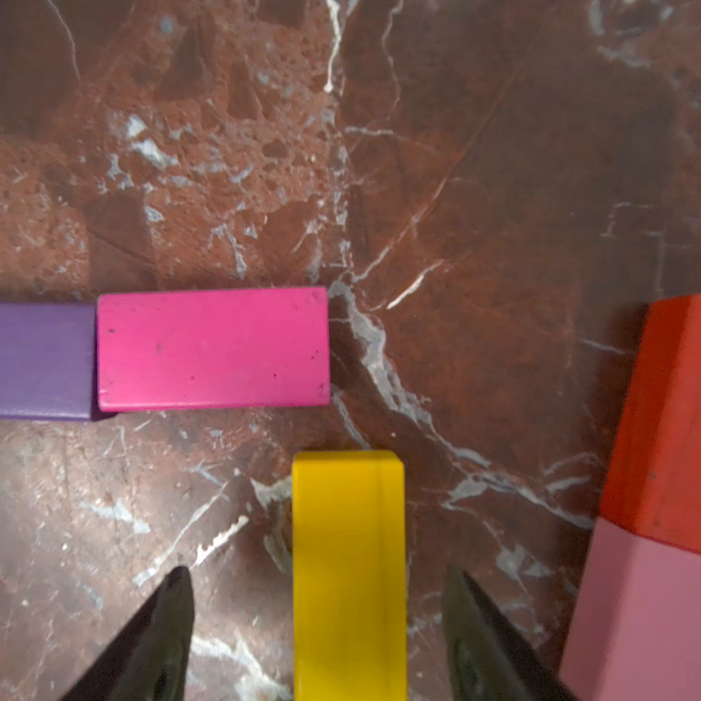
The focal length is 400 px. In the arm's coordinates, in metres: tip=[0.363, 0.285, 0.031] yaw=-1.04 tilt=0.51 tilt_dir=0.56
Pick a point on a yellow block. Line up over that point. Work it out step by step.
Yellow block: pixel (348, 612)
Spot straight below the gripper: (317, 568)
Offset right in the image ~ 0.008 m
Offset up in the image ~ -0.010 m
Image right, in the arm's axes = (cos(yaw), sin(yaw)) = (cos(-1.04), sin(-1.04)) = (0.506, -0.862)
Image up, in the arm's axes = (-sin(yaw), cos(yaw)) = (0.862, 0.506)
Move = offset right * image right + offset up * image up = 0.008 * (0.506, -0.862) + (-0.010) * (0.862, 0.506) = (-0.005, -0.012) m
Target = tip + move = (0.363, 0.285) + (-0.005, -0.012) = (0.358, 0.273) m
Length of the move = sqrt((-0.005)**2 + (-0.012)**2) = 0.013 m
Lined up before the move (within 0.02 m)? 0.013 < 0.02, so yes
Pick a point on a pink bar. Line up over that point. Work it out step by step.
Pink bar: pixel (651, 625)
Spot straight below the gripper: (317, 568)
Offset right in the image ~ 0.083 m
Offset up in the image ~ -0.012 m
Image right, in the arm's axes = (cos(yaw), sin(yaw)) = (cos(-1.04), sin(-1.04)) = (0.506, -0.862)
Image up, in the arm's axes = (-sin(yaw), cos(yaw)) = (0.862, 0.506)
Move = offset right * image right + offset up * image up = 0.083 * (0.506, -0.862) + (-0.012) * (0.862, 0.506) = (0.032, -0.078) m
Target = tip + move = (0.363, 0.285) + (0.032, -0.078) = (0.395, 0.207) m
Length of the move = sqrt(0.032**2 + (-0.078)**2) = 0.084 m
Lined up before the move (within 0.02 m)? 0.084 >= 0.02, so no
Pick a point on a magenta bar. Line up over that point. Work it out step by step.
Magenta bar: pixel (213, 347)
Spot straight below the gripper: (317, 568)
Offset right in the image ~ -0.027 m
Offset up in the image ~ 0.053 m
Image right, in the arm's axes = (cos(yaw), sin(yaw)) = (cos(-1.04), sin(-1.04)) = (0.506, -0.862)
Image up, in the arm's axes = (-sin(yaw), cos(yaw)) = (0.862, 0.506)
Move = offset right * image right + offset up * image up = -0.027 * (0.506, -0.862) + 0.053 * (0.862, 0.506) = (0.032, 0.050) m
Target = tip + move = (0.363, 0.285) + (0.032, 0.050) = (0.395, 0.335) m
Length of the move = sqrt(0.032**2 + 0.050**2) = 0.059 m
Lined up before the move (within 0.02 m)? 0.059 >= 0.02, so no
